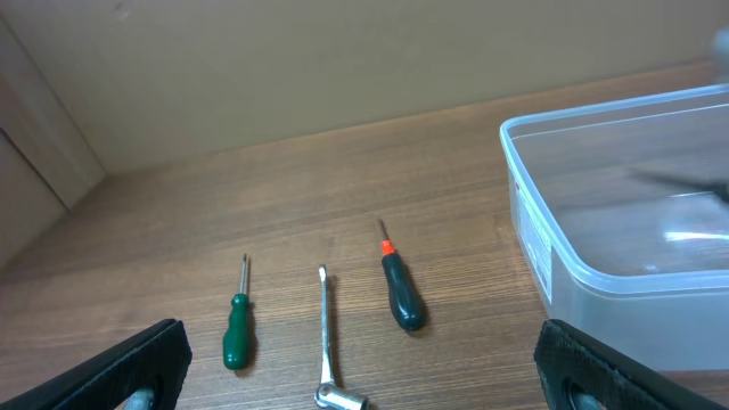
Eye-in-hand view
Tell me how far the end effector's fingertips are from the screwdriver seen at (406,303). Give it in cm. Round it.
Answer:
19 centimetres
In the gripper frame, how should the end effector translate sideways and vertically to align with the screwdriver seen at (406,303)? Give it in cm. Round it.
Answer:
right: 3 centimetres, down: 12 centimetres
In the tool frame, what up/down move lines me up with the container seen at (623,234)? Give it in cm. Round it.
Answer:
down: 9 centimetres
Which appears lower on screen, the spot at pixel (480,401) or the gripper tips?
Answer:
the spot at pixel (480,401)
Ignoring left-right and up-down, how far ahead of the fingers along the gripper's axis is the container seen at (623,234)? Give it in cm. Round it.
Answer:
20 centimetres
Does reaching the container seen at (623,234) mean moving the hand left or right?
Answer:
right
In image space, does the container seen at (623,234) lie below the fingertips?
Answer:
no
